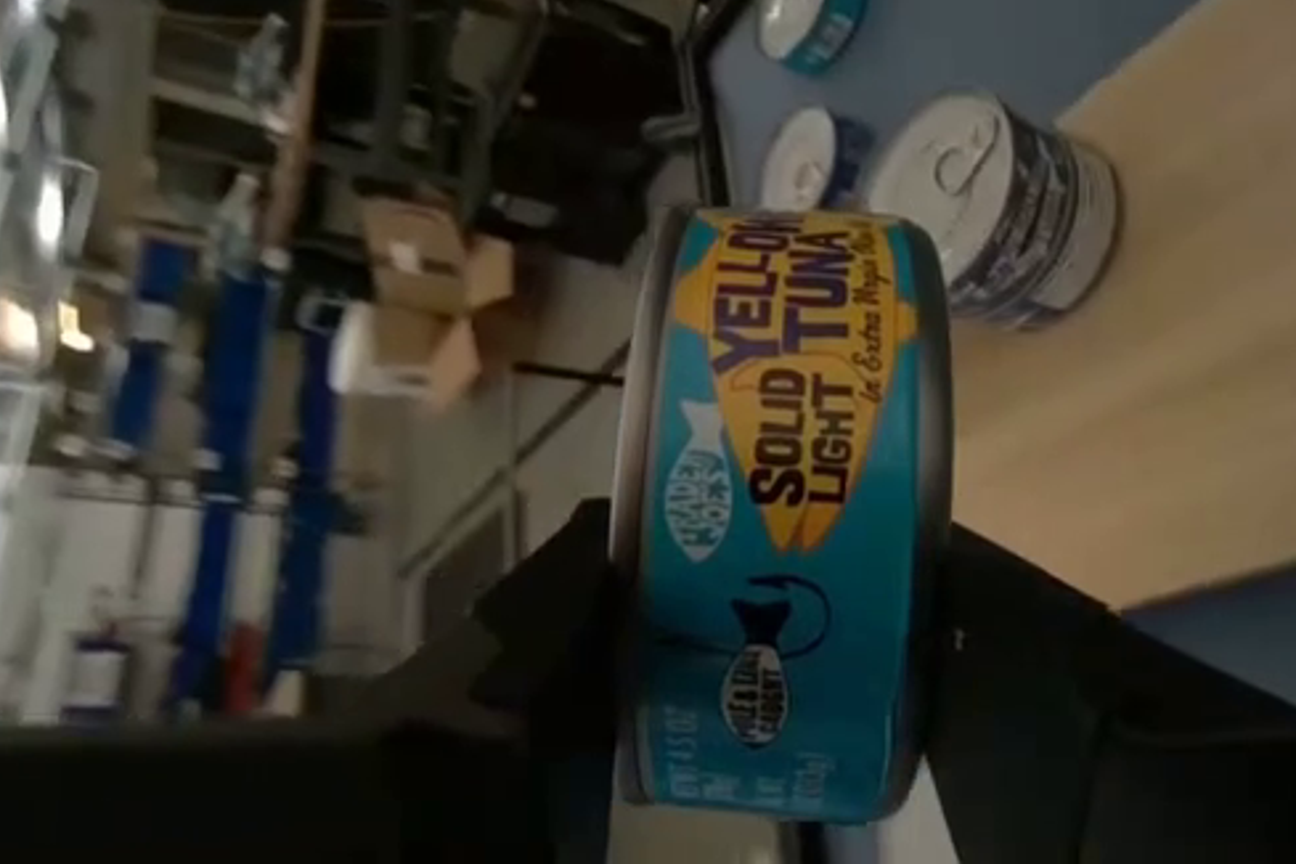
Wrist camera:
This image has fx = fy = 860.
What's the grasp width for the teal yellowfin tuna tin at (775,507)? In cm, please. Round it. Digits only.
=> 3
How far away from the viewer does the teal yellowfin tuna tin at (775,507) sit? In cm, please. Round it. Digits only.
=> 9
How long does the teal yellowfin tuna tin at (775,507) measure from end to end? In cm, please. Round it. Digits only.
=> 7
